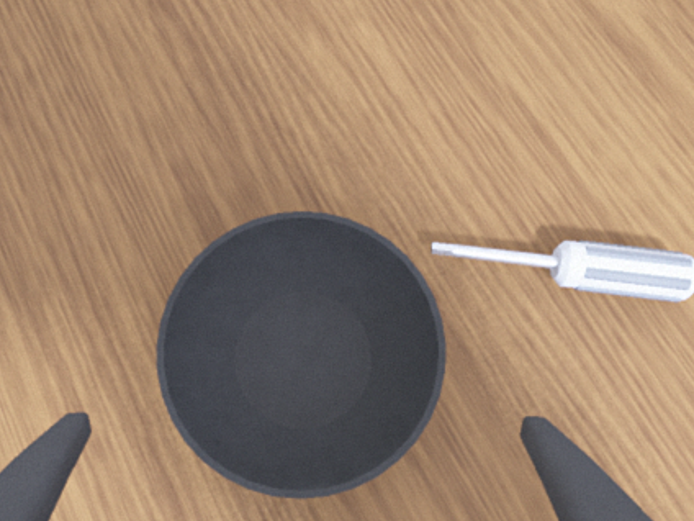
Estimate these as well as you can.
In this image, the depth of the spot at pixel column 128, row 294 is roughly 0.288 m.
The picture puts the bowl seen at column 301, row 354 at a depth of 0.278 m.
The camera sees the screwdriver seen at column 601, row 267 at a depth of 0.279 m.
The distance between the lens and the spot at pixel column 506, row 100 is 0.329 m.
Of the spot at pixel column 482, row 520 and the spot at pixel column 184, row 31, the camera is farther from the spot at pixel column 184, row 31.
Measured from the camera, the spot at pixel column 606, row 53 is 0.340 m away.
